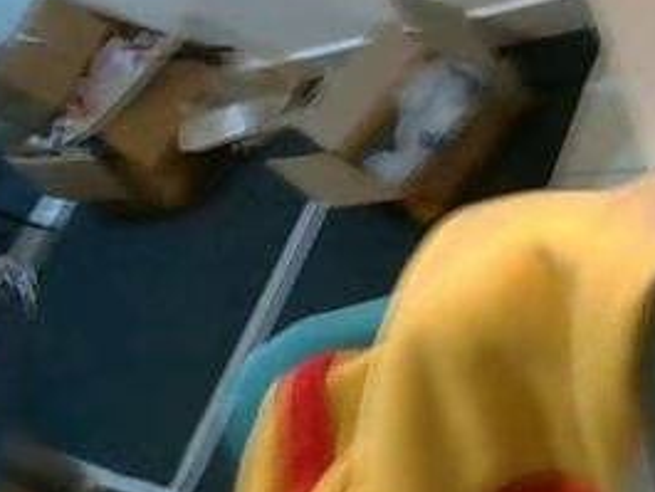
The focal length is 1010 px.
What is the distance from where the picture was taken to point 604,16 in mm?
947

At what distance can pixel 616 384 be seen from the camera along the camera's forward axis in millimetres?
109

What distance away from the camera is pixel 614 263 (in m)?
0.110

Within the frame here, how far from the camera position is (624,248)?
109mm

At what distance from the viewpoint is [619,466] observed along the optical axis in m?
0.114

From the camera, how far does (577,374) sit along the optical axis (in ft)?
0.384

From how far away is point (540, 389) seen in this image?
4.66 inches

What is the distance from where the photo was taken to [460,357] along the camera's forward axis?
124mm

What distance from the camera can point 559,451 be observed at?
0.391ft
